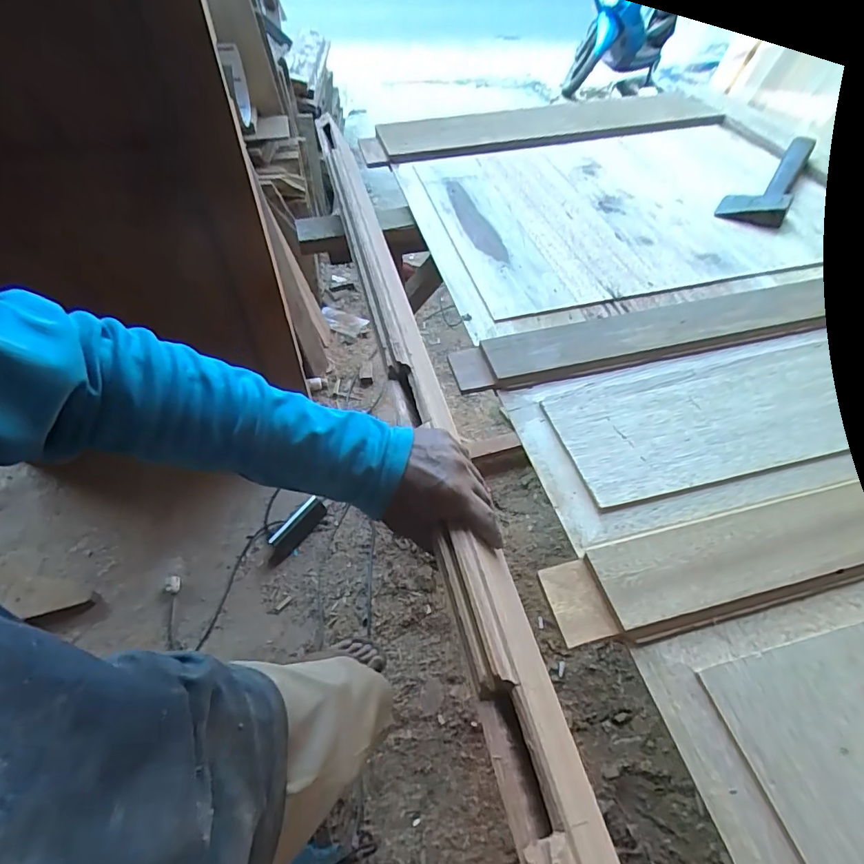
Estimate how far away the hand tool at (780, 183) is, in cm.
101.3
